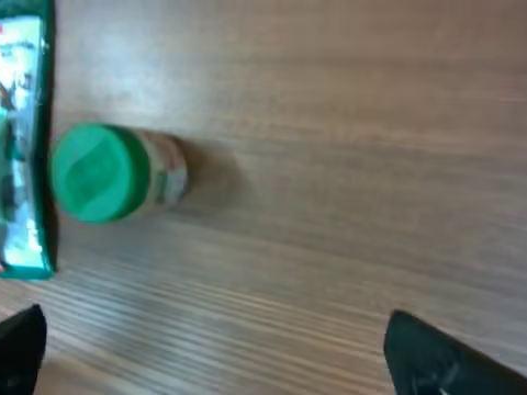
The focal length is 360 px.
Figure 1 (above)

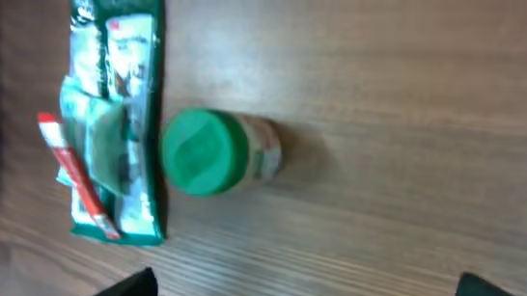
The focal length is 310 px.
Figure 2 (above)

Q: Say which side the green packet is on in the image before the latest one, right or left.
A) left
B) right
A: A
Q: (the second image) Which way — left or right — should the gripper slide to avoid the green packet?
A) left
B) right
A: B
